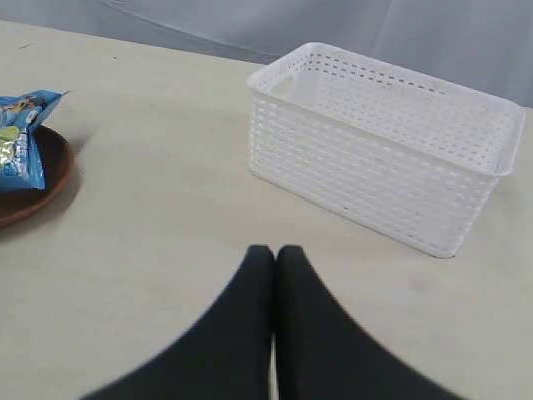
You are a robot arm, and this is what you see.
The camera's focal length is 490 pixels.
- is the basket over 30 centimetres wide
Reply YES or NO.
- NO
